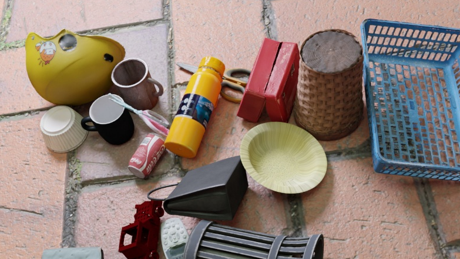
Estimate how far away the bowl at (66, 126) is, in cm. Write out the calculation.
Edges: (40, 131), (87, 131)
Physical size across the view ~ 11.4 cm
Size in pixels = 87 - 40 = 47 px
Focal length ~ 540 px
Distance = focal length * physical size / size in pixels = 540 * 11.4 / 47 = 131.0 cm
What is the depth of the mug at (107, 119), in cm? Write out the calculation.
Edges: (89, 107), (133, 133)
Physical size across the view ~ 12.1 cm
Size in pixels = sqrt((133 - 89)**2 + (133 - 107)**2) = 51 px
Distance = focal length * physical size / size in pixels = 540 * 12.1 / 51 = 128.1 cm
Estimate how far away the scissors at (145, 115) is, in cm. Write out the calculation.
Edges: (110, 93), (167, 136)
Physical size across the view ~ 16.2 cm
Size in pixels = sqrt((167 - 110)**2 + (136 - 93)**2) = 71 px
Distance = focal length * physical size / size in pixels = 540 * 16.2 / 71 = 123.2 cm
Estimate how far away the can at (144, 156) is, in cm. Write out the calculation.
Edges: (159, 136), (134, 175)
Physical size across the view ~ 10.3 cm
Size in pixels = sqrt((159 - 134)**2 + (175 - 136)**2) = 46 px
Distance = focal length * physical size / size in pixels = 540 * 10.3 / 46 = 120.9 cm
